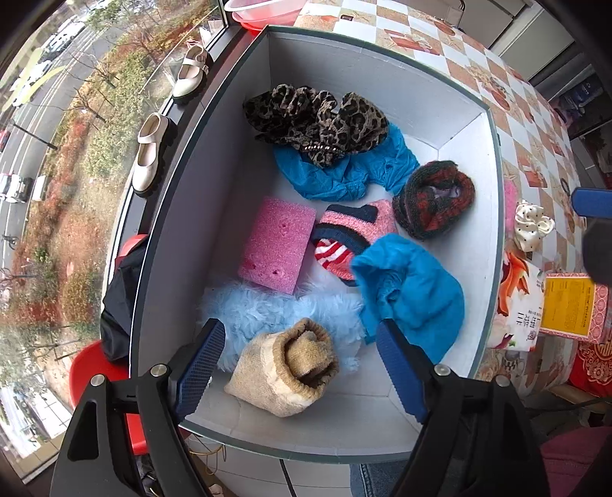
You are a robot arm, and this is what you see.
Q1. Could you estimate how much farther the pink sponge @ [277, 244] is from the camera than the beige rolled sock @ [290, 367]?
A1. 61 mm.

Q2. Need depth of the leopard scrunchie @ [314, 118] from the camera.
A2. 158 mm.

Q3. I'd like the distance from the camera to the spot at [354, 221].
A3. 169 mm.

